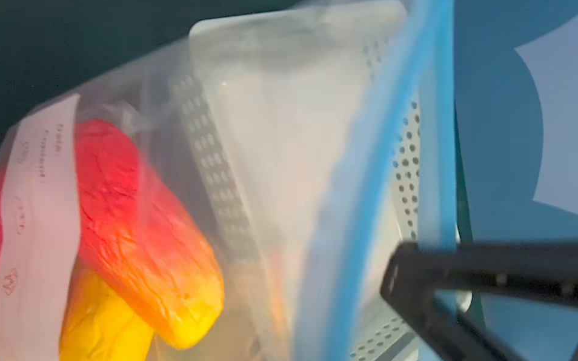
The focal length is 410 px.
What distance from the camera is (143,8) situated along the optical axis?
0.353m

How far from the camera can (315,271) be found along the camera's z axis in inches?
4.32

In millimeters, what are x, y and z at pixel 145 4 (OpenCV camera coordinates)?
(-115, -132, 354)

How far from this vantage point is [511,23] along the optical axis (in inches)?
21.15

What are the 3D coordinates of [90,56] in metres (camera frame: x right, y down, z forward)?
(-0.147, -0.086, 0.330)

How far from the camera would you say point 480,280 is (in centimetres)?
9.4

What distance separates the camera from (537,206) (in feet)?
1.794

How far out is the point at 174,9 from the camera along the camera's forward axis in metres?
0.367

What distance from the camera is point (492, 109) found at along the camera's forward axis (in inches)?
22.60

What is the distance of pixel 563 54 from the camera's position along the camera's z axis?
495 mm

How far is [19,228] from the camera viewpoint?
0.671ft
